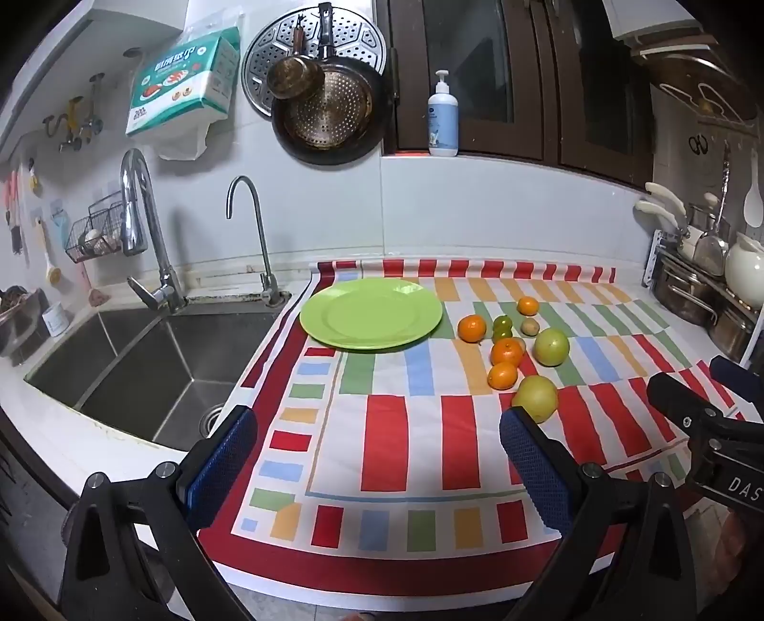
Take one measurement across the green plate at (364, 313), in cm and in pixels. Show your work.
True span ≈ 21.9 cm
Edges: (300, 314), (441, 314)
Span in the image = 441 - 300 = 141 px
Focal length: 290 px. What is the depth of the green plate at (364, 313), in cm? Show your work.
Distance = focal length × true span / span in the image = 290 × 21.9 / 141 = 45.0 cm
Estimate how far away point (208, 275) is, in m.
0.634
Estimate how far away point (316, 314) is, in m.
0.458
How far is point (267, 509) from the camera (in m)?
0.202
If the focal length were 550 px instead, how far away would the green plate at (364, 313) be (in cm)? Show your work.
Distance = focal length × true span / span in the image = 550 × 21.9 / 141 = 85.4 cm
